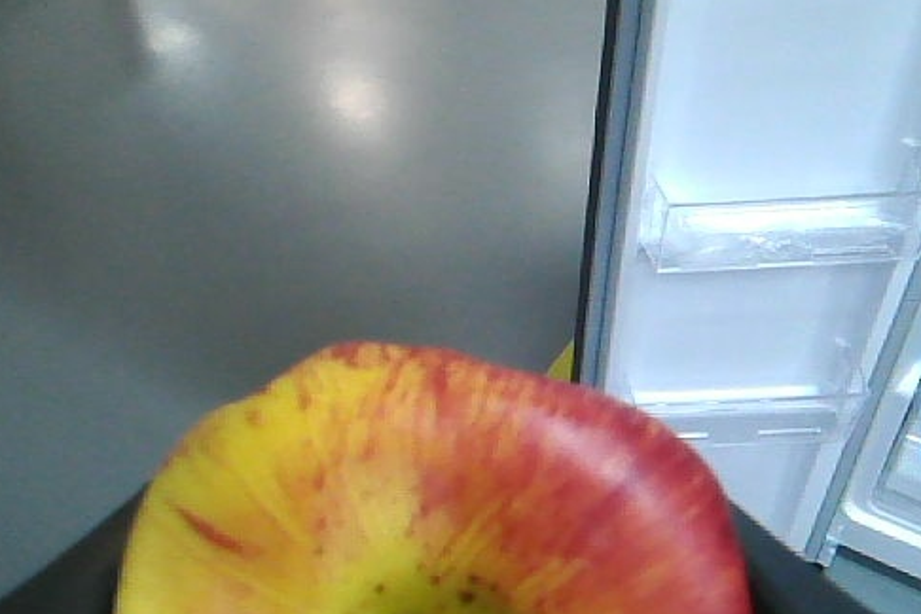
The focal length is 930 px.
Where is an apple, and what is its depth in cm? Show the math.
Position in the image: (427, 575)
Opposite edges: (122, 573), (743, 573)
Size in pixels = 743 − 122 = 621 px
Physical size ≈ 5.8 cm
Depth = focal length × physical size ÷ size in pixels = 930 × 5.8 ÷ 621 = 8.7 cm
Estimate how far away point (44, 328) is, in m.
1.971
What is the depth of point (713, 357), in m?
1.108
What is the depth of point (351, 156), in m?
2.457
